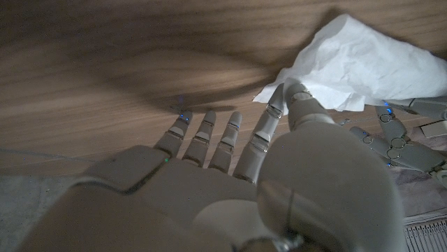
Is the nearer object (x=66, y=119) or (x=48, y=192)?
(x=66, y=119)

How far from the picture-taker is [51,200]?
0.462m

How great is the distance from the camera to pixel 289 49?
114mm

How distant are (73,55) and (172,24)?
6.3 centimetres

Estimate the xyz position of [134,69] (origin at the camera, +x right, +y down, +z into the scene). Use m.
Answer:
(-0.065, -0.041, 0.110)

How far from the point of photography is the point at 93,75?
0.110 m

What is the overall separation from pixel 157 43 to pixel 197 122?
0.128 meters

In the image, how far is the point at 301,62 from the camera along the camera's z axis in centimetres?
11.8

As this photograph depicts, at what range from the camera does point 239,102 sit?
0.183 m

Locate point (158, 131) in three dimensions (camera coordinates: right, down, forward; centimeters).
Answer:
(-10.1, 0.0, 23.0)

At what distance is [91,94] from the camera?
12.9 cm

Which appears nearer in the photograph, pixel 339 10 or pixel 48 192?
pixel 339 10

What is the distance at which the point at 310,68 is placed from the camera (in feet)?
0.384

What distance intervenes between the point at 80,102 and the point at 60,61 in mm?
52

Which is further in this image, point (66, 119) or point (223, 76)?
point (66, 119)

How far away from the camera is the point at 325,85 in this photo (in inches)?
5.25

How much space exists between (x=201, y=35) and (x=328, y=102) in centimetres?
13.4

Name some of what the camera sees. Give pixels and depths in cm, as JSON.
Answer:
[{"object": "crumpled white tissue paper", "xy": [356, 66], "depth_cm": 11.7}]
